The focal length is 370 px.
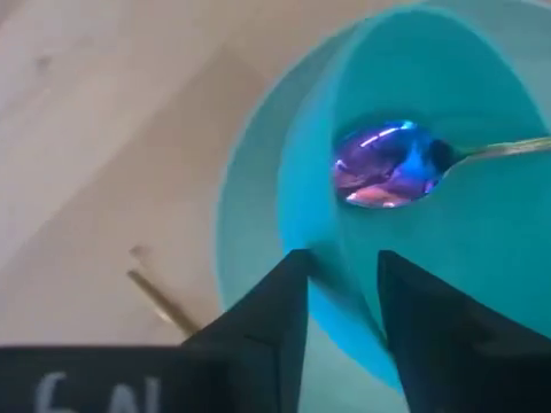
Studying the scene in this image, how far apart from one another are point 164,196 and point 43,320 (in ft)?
0.38

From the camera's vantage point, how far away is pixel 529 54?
195 millimetres

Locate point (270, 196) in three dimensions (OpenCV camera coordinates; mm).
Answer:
(-3, -6, 221)

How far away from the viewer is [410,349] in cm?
7.6

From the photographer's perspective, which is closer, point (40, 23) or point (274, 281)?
point (274, 281)

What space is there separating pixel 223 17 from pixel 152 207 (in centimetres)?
11.7

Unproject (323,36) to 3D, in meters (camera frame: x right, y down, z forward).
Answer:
(0.027, -0.096, 0.207)

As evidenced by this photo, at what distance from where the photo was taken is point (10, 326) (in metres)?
0.25

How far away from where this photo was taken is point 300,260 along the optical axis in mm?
94

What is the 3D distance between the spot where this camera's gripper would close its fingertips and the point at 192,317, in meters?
0.16

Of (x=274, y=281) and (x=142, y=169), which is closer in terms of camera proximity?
(x=274, y=281)

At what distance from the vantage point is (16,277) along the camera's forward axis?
0.24 m

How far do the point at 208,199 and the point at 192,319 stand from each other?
78 mm

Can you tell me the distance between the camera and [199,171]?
224mm

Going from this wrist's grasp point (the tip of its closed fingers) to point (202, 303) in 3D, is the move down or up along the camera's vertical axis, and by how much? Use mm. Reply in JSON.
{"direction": "down", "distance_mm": 42}

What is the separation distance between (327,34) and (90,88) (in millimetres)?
140

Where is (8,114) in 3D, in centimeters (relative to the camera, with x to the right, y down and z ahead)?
(-15.6, -5.4, 22.8)

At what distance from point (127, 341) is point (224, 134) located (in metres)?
0.15

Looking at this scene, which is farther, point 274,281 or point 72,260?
point 72,260

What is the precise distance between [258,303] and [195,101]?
173mm

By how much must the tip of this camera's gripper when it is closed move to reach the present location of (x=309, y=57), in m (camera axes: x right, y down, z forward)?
(0.001, -0.102, 0.098)

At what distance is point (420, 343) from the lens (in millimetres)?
72

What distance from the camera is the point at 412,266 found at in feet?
0.28

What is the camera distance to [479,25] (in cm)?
19.0

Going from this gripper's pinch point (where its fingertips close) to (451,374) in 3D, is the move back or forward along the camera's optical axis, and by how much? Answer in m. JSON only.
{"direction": "back", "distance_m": 0.048}
